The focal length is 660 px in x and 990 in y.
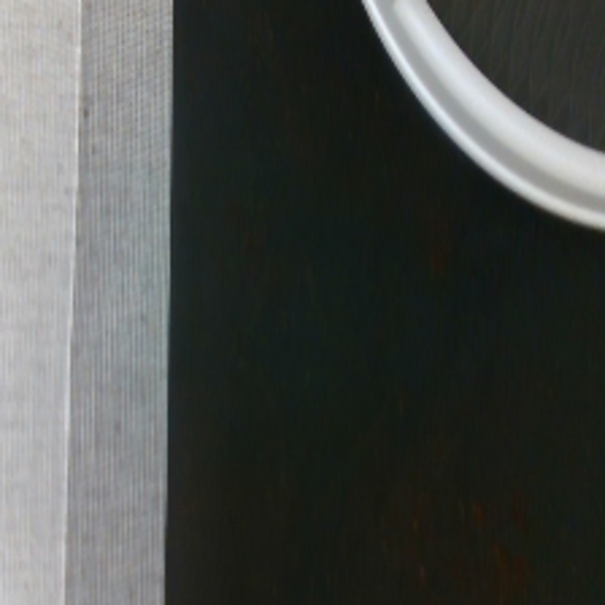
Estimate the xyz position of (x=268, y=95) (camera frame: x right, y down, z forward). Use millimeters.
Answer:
(-20, -64, 309)

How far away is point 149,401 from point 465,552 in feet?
0.478

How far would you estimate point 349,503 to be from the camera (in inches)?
11.50

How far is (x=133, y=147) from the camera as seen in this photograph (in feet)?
0.997

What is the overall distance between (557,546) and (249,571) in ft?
0.444

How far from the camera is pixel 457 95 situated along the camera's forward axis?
0.292 meters

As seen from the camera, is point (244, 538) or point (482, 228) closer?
point (244, 538)

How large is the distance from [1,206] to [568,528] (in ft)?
0.881

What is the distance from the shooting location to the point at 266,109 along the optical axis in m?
0.309

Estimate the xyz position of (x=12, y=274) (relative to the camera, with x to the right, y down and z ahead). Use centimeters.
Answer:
(-13.2, -0.9, 29.5)

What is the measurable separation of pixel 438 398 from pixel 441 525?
37 millimetres

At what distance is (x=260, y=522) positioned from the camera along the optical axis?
28.9cm

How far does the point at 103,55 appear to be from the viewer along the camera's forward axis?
12.10 inches

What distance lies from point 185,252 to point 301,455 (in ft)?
0.263

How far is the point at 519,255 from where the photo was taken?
12.13 inches

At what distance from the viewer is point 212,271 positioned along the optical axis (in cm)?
29.9

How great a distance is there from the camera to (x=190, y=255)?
0.300 metres

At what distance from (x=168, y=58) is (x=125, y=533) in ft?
0.472

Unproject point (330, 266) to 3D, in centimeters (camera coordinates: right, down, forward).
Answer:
(0.8, -1.1, 30.3)
